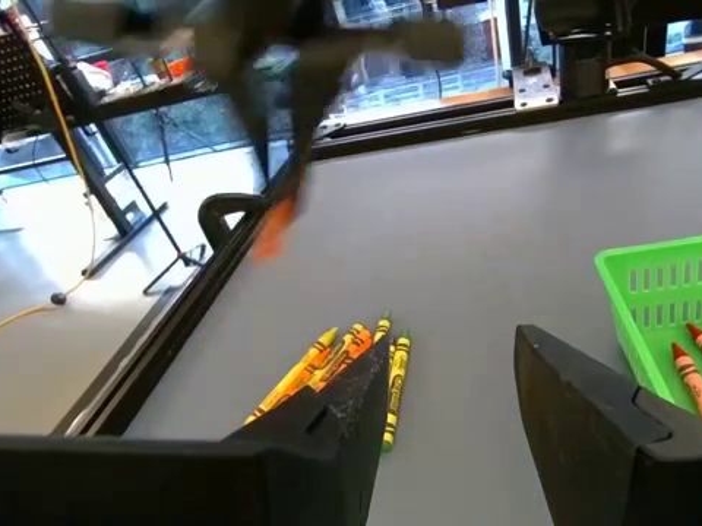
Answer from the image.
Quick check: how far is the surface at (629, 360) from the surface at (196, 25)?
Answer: ~26.6 cm.
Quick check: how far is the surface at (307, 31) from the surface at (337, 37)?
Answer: ~1.5 cm.
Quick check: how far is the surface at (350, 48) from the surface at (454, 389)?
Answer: ~19.1 cm.
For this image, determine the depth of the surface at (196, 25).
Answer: ~21.4 cm.
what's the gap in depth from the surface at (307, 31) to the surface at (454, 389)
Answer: ~5.7 cm.
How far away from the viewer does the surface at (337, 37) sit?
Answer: ~21.2 cm.
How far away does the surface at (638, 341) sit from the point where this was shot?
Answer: ~19.2 cm.
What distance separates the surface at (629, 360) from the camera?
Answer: ~23.7 cm.
